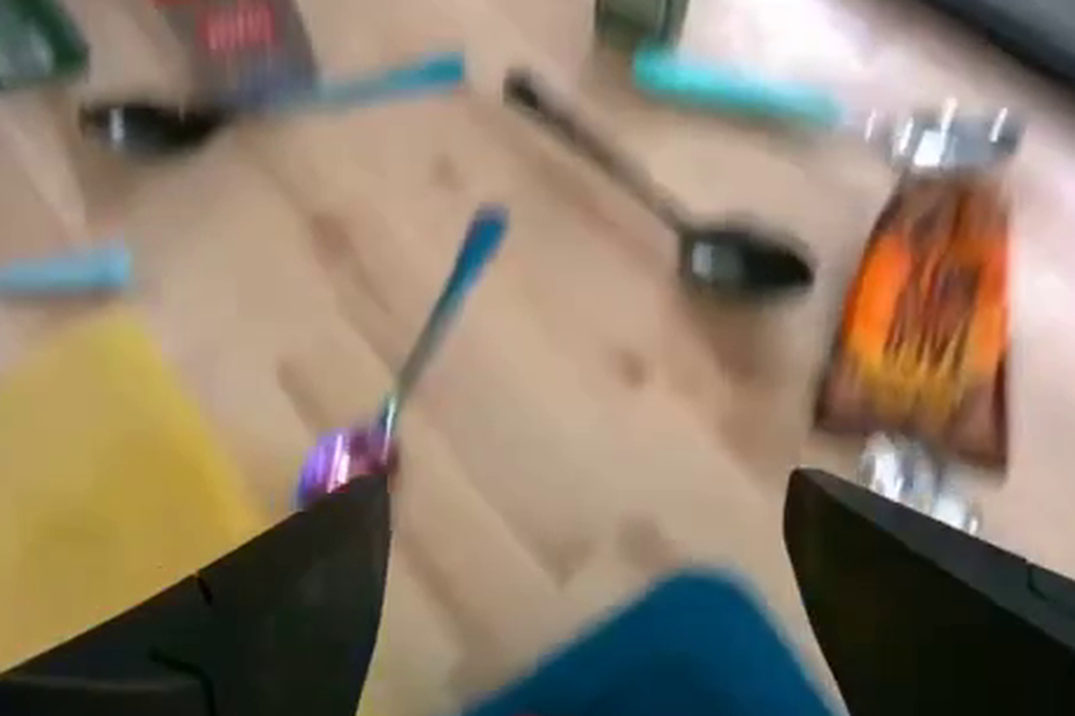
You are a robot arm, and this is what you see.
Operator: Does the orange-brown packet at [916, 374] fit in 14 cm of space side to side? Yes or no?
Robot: yes
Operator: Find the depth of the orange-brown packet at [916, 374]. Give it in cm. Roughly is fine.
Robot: Close to 32 cm.
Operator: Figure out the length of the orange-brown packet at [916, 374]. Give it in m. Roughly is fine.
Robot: around 0.12 m
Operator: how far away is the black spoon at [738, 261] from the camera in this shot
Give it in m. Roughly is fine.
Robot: I'd estimate 0.34 m.
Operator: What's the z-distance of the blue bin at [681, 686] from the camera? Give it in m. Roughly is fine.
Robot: Its depth is about 0.27 m.
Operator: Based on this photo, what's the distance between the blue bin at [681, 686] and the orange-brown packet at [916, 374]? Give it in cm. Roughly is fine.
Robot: roughly 16 cm
